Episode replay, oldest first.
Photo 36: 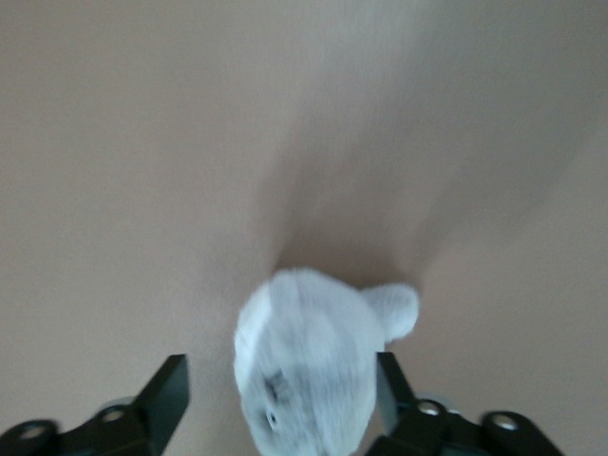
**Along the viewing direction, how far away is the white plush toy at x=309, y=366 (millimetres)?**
It's roughly 155 mm from the lens.

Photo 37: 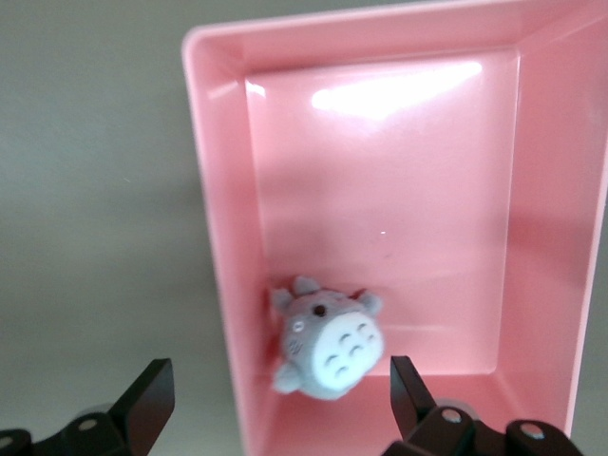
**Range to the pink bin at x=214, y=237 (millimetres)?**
It's 242 mm away.

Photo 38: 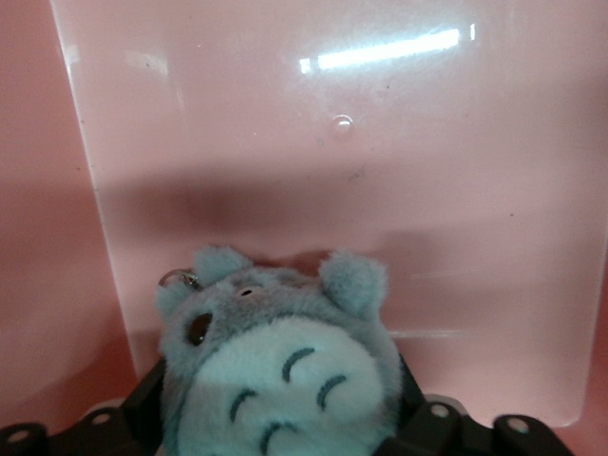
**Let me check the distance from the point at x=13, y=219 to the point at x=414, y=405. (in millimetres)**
Somewhere around 146 mm.

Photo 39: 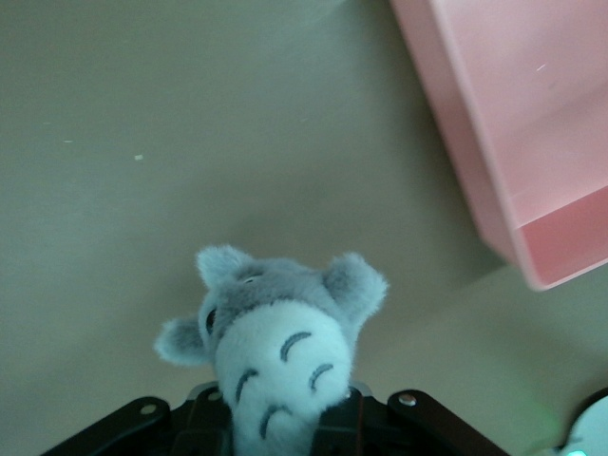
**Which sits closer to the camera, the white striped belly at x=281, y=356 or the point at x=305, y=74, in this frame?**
The white striped belly at x=281, y=356 is nearer.

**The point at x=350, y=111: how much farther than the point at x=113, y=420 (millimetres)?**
262 mm.

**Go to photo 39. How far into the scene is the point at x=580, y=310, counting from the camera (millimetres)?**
Roughly 451 mm from the viewpoint.

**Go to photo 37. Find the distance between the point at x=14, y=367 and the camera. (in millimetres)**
It's roughly 412 mm from the lens.

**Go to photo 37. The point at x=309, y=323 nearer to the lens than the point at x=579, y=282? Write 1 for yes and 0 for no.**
0

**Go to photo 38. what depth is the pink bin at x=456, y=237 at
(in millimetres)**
Roughly 156 mm.

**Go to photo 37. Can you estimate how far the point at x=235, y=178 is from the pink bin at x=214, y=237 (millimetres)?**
59 mm

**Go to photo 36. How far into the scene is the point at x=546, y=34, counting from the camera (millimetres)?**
Close to 186 mm.

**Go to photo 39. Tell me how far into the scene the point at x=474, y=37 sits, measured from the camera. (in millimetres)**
About 352 mm.

